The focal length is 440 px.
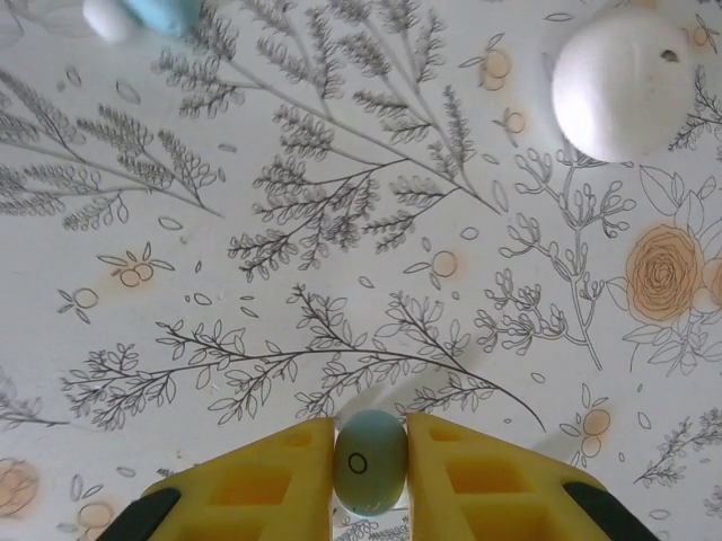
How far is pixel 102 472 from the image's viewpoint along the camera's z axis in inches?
5.00

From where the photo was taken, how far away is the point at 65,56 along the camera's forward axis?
4.51 inches

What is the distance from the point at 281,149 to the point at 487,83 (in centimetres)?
7.3

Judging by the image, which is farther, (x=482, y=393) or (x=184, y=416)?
(x=482, y=393)

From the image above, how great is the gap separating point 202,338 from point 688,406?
0.654 feet

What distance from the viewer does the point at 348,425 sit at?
8.9cm

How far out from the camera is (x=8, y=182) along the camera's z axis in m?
0.114

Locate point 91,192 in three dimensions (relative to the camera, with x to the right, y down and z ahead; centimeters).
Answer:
(-7.4, -2.1, 11.9)

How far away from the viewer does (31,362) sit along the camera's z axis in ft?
0.392

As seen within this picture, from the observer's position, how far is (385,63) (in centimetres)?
13.7

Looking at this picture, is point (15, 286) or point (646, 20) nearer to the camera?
point (15, 286)

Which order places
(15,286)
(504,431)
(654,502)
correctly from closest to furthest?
(15,286), (504,431), (654,502)

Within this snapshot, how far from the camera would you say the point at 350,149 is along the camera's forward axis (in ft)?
0.450

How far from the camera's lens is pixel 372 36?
0.136m

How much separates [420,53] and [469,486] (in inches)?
4.92

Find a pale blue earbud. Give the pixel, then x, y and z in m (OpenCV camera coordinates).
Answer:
(369, 464), at (0.001, 0.037, 0.084)

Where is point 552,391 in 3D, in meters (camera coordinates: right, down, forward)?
(0.072, 0.046, 0.167)
